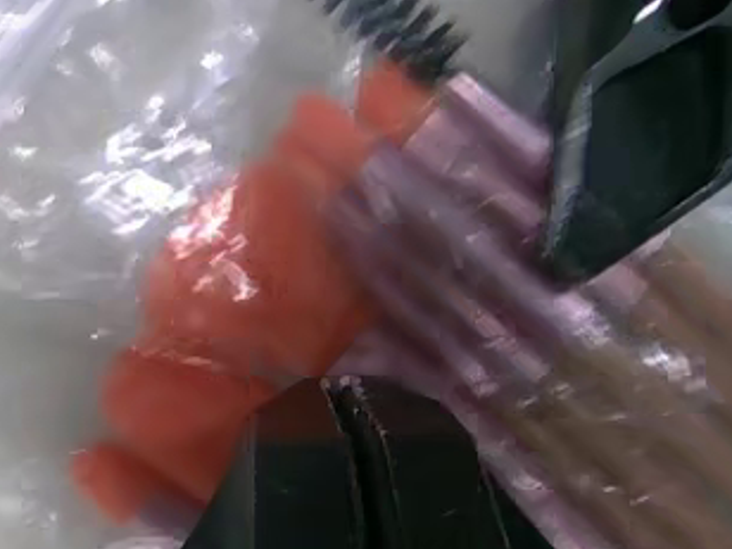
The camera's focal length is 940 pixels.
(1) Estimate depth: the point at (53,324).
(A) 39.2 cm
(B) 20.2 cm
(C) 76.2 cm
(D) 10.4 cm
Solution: D
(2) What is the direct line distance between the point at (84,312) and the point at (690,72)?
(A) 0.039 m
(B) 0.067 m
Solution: B
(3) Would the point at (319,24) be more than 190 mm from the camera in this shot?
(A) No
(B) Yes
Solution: A
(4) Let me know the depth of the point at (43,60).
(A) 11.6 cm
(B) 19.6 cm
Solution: A
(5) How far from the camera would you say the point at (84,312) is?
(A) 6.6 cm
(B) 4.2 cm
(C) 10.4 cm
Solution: C
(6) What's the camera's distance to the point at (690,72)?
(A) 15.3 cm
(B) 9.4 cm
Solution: B
